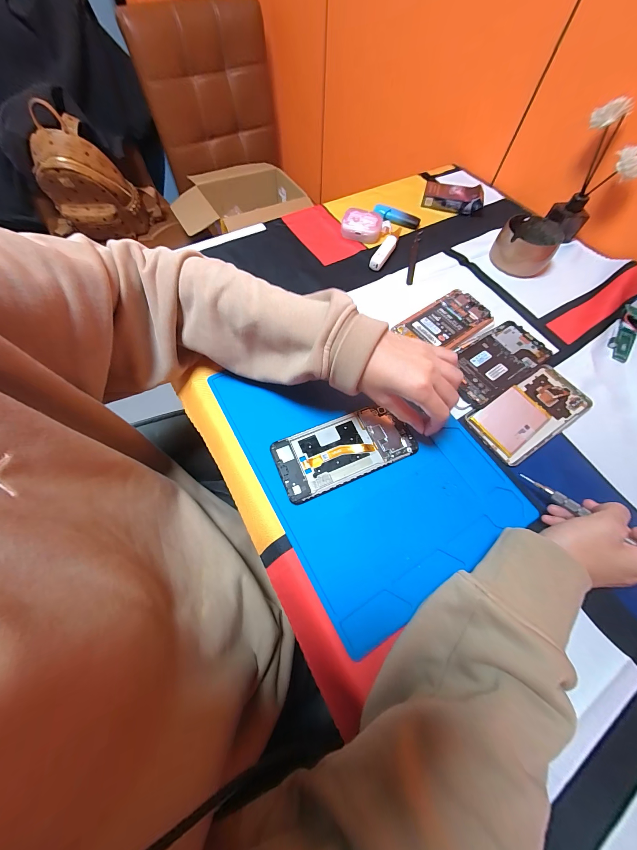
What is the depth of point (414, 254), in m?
0.458
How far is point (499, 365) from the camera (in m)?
0.362
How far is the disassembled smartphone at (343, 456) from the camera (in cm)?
31.1
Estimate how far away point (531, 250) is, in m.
0.430
